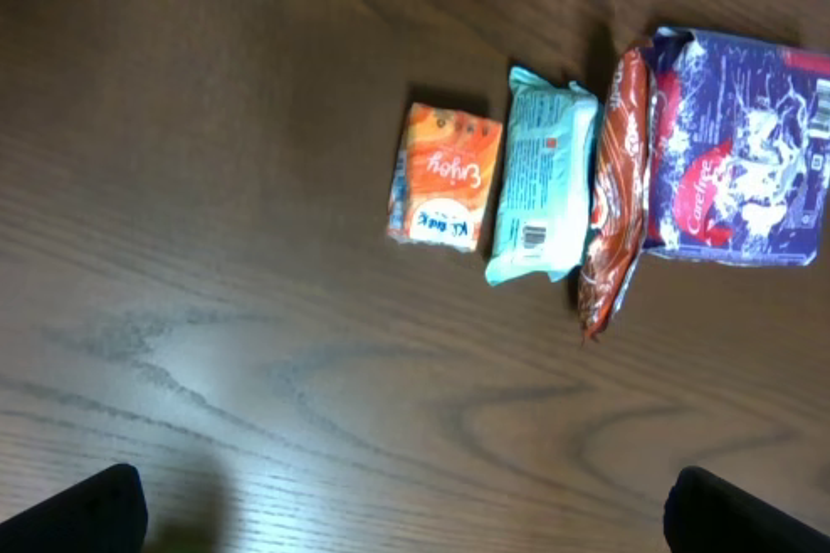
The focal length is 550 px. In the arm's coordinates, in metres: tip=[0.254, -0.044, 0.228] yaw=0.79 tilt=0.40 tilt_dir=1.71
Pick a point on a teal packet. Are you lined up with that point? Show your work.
Teal packet: at (543, 209)
Going straight down, the gripper lands at: (301, 304)
Gap right in the image ≈ 0.133 m
Gap up in the image ≈ 0.057 m
Image right, in the arm's axes = (cos(yaw), sin(yaw)) = (cos(0.79), sin(0.79)) = (0.704, 0.710)
Image up, in the arm's axes = (-sin(yaw), cos(yaw)) = (-0.710, 0.704)
Move = gap right * image right + gap up * image up = 0.133 * (0.704, 0.710) + 0.057 * (-0.710, 0.704) = (0.053, 0.135) m
Goal = tip + move = (0.254, -0.044) + (0.053, 0.135) = (0.307, 0.091) m
Length of the move = sqrt(0.053^2 + 0.135^2) = 0.145 m
Lined up (within 0.02 m)? 0.145 >= 0.02, so no
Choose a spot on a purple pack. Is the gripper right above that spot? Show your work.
Purple pack: at (748, 98)
Going straight down, the gripper lands at: (301, 304)
Gap right in the image ≈ 0.246 m
Gap up in the image ≈ 0.121 m
Image right, in the arm's axes = (cos(yaw), sin(yaw)) = (cos(0.79), sin(0.79)) = (0.704, 0.710)
Image up, in the arm's axes = (-sin(yaw), cos(yaw)) = (-0.710, 0.704)
Move = gap right * image right + gap up * image up = 0.246 * (0.704, 0.710) + 0.121 * (-0.710, 0.704) = (0.087, 0.260) m
Goal = tip + move = (0.254, -0.044) + (0.087, 0.260) = (0.341, 0.216) m
Length of the move = sqrt(0.087^2 + 0.260^2) = 0.274 m
Lined up (within 0.02 m)? 0.274 >= 0.02, so no
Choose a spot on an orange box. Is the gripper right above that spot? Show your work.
Orange box: at (446, 158)
Going straight down, the gripper lands at: (301, 304)
Gap right in the image ≈ 0.076 m
Gap up in the image ≈ 0.084 m
Image right, in the arm's axes = (cos(yaw), sin(yaw)) = (cos(0.79), sin(0.79)) = (0.704, 0.710)
Image up, in the arm's axes = (-sin(yaw), cos(yaw)) = (-0.710, 0.704)
Move = gap right * image right + gap up * image up = 0.076 * (0.704, 0.710) + 0.084 * (-0.710, 0.704) = (-0.006, 0.113) m
Goal = tip + move = (0.254, -0.044) + (-0.006, 0.113) = (0.248, 0.069) m
Length of the move = sqrt((-0.006)^2 + 0.113^2) = 0.113 m
Lined up (within 0.02 m)? 0.113 >= 0.02, so no
